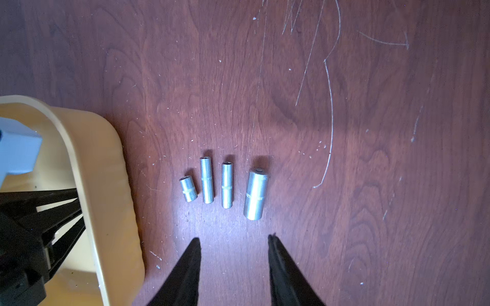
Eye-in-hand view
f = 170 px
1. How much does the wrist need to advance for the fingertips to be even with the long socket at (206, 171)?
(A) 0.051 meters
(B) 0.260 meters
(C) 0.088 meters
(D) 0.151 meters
C
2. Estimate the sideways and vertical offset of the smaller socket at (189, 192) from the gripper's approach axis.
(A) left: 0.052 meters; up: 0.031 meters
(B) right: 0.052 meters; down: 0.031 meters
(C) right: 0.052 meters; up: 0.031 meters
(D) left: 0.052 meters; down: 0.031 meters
D
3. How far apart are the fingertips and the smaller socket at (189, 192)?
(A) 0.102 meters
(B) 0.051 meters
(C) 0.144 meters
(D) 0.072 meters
A
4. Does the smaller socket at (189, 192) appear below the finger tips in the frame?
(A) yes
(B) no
B
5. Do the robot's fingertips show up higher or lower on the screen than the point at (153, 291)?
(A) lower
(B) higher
B
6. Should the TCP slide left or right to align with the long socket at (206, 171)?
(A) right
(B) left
B
